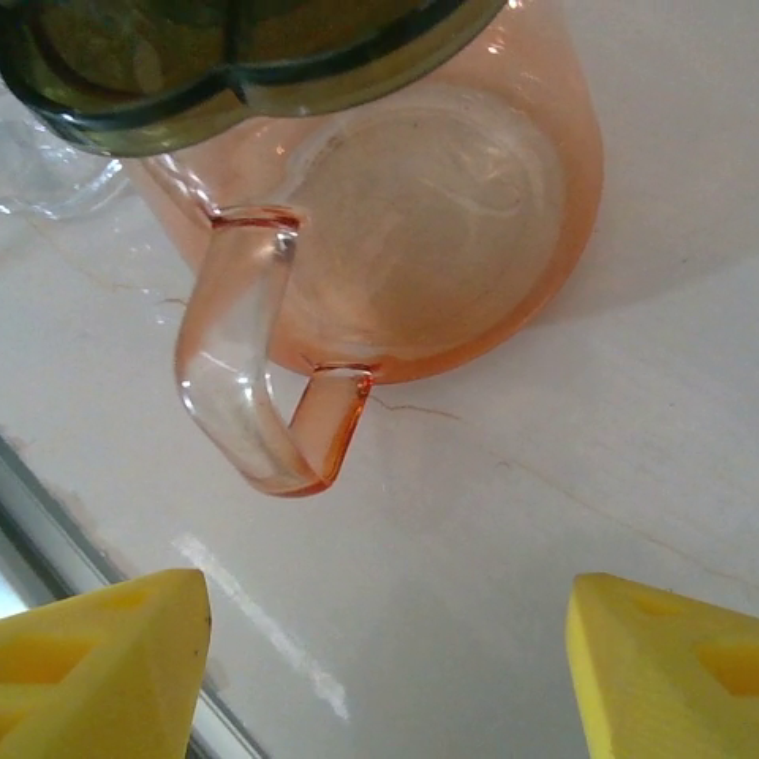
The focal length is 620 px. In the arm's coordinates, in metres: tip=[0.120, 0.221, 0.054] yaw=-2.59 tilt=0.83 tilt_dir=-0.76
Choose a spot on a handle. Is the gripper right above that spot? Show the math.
Handle: at (290, 459)
Spot straight below the gripper: (445, 597)
Gap right in the image ≈ -0.013 m
Gap up in the image ≈ 0.021 m
Image right, in the arm's axes = (cos(yaw), sin(yaw)) = (cos(-2.59), sin(-2.59)) = (-0.852, -0.524)
Image up, in the arm's axes = (-sin(yaw), cos(yaw)) = (0.524, -0.852)
Move = gap right * image right + gap up * image up = -0.013 * (-0.852, -0.524) + 0.021 * (0.524, -0.852) = (0.022, -0.011) m
Target = tip + move = (0.120, 0.221) + (0.022, -0.011) = (0.142, 0.210) m
Distance to move = sqrt(0.022^2 + (-0.011)^2) = 0.025 m
Lined up (within 0.02 m)? 0.025 >= 0.02, so no
